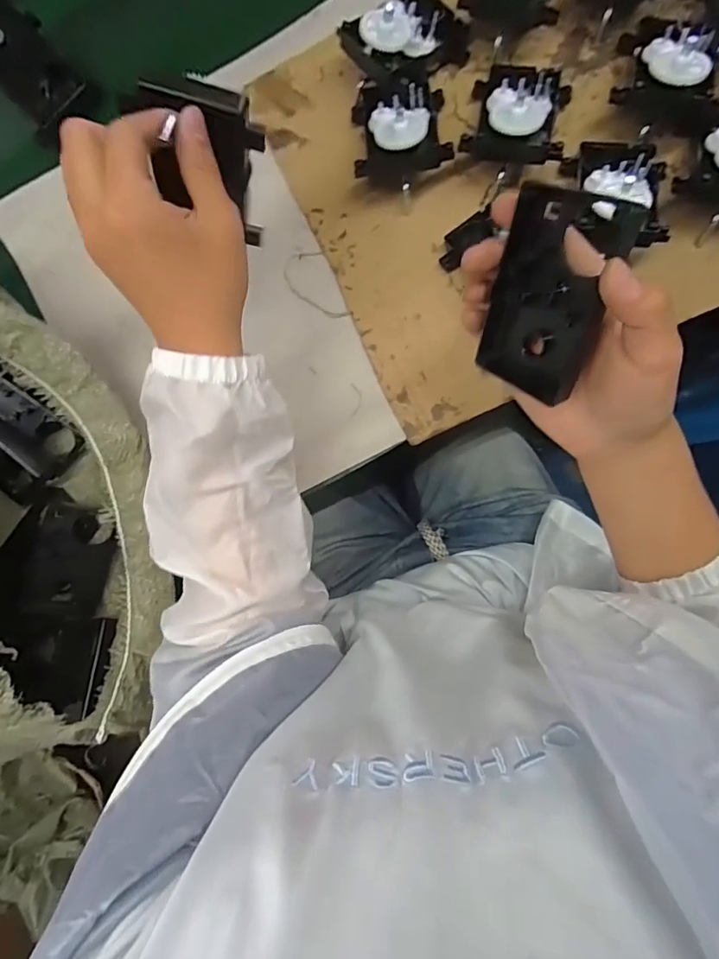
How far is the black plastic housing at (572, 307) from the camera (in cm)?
26.5
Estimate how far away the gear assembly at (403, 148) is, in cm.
41.8
